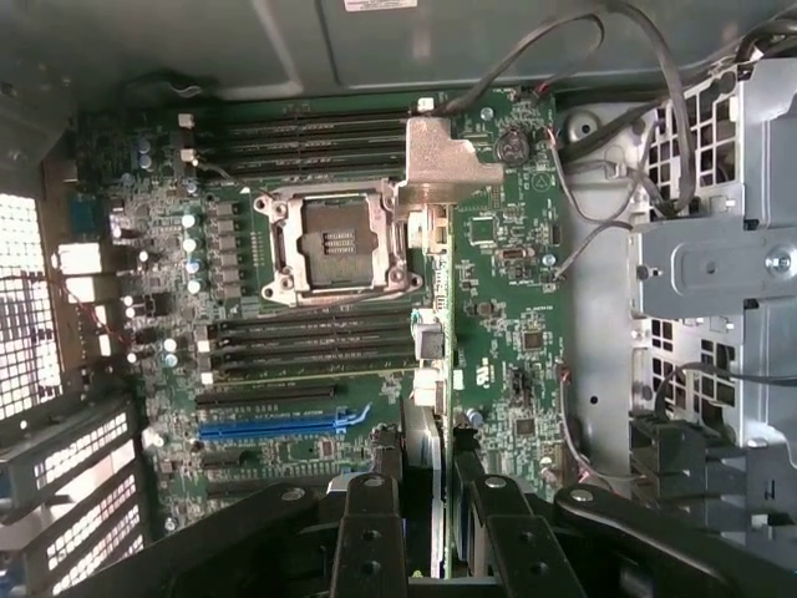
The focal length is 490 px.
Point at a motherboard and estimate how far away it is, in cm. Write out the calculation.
Position in the image: (292, 310)
Endpoints: (106, 324), (559, 285)
Span in the image = sqrt((559 - 106)^2 + (324 - 285)^2) = 455 px
Actual span ≈ 29.0 cm
Depth = focal length * actual span / span in the image = 490 * 29.0 / 455 = 31.2 cm
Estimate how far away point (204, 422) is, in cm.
32.3
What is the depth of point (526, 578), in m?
0.073
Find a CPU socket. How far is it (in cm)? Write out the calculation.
Position in the image: (339, 243)
Endpoints: (333, 183), (343, 299)
Span in the image = sqrt((343 - 333)^2 + (299 - 183)^2) = 116 px
Actual span ≈ 7.3 cm
Depth = focal length * actual span / span in the image = 490 * 7.3 / 116 = 30.8 cm
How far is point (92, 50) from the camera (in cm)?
23.1
